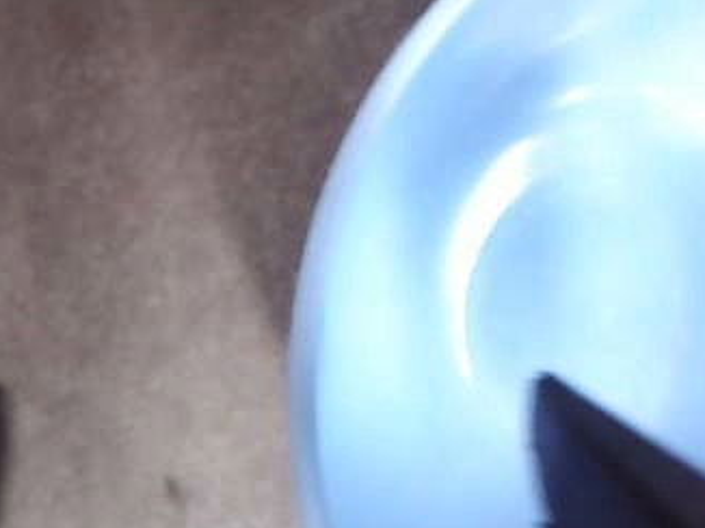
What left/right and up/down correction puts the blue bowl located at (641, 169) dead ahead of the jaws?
0.063 metres to the right / 0.011 metres up
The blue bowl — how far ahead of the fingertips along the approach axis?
roughly 0.055 metres
